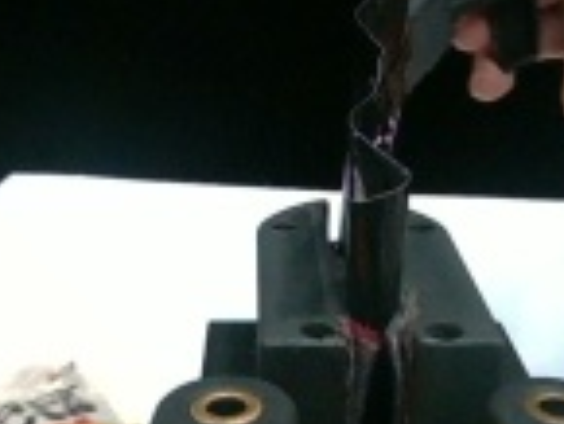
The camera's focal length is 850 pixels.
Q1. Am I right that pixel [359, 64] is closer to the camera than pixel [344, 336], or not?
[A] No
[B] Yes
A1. A

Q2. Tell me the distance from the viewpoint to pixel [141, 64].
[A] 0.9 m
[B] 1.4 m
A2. B

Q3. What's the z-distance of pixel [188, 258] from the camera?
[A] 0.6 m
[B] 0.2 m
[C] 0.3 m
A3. A

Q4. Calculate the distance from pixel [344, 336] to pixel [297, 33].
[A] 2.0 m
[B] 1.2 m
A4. B

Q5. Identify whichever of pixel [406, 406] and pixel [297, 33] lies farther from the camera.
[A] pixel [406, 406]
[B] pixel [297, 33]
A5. B

